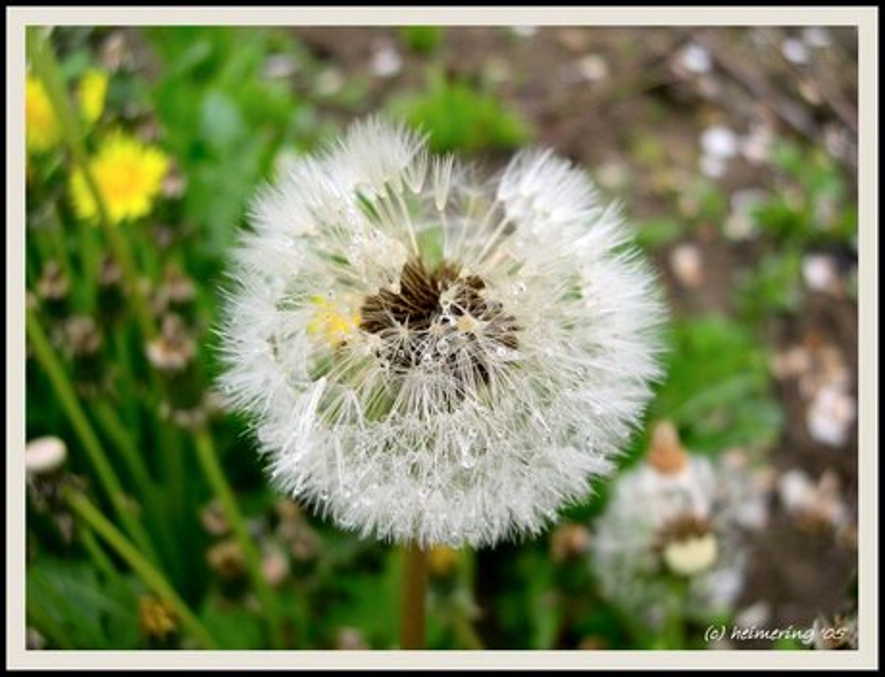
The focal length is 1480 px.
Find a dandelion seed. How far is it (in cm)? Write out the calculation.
Pixel: (437, 339)
Edges: (233, 274), (645, 401)
Span in the image = √((645 - 233)² + (401 - 274)²) = 431 px
Physical span ≈ 4.7 cm
Depth = focal length · physical span / span in the image = 1480 · 4.7 / 431 = 16.1 cm
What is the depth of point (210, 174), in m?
0.228
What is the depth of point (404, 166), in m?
0.167
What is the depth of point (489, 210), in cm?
17.2
